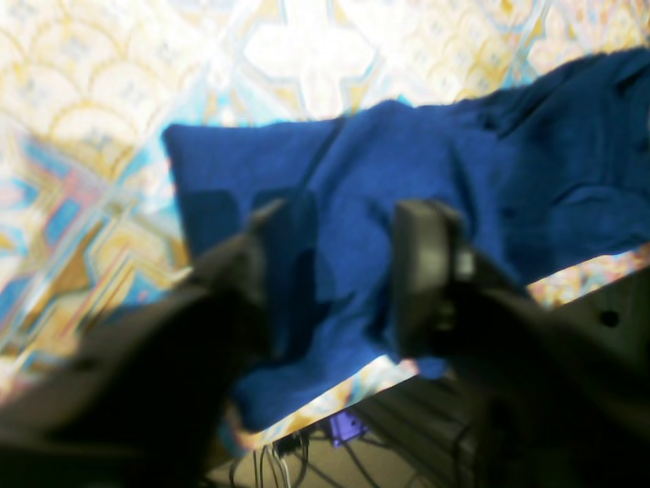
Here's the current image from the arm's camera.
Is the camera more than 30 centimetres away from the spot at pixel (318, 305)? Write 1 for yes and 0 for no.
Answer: 0
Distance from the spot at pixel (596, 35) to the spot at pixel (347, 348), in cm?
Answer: 40.6 centimetres.
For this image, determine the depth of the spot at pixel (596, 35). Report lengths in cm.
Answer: 35.4 centimetres.
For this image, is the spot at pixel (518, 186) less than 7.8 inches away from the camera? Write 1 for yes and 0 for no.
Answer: 0
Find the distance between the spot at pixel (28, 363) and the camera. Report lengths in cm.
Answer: 17.7 centimetres.
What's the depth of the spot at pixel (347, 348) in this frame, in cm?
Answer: 22.1 centimetres.
